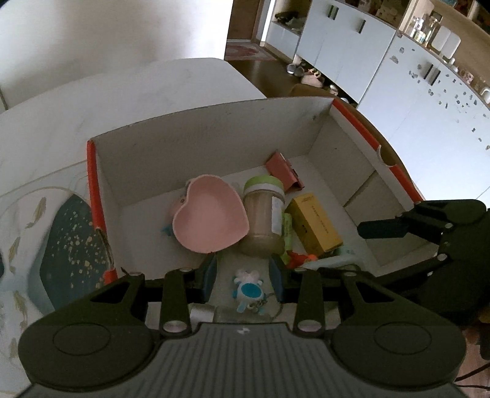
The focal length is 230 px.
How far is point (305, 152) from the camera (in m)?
0.321
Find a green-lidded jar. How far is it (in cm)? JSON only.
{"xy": [263, 214], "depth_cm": 22.1}
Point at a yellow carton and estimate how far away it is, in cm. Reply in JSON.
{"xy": [315, 223], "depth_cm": 23.0}
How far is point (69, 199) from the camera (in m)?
0.214
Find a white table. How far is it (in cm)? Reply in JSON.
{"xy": [153, 89], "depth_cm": 35.1}
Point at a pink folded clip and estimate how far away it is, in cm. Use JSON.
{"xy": [285, 171], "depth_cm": 27.3}
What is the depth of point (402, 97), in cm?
131.7
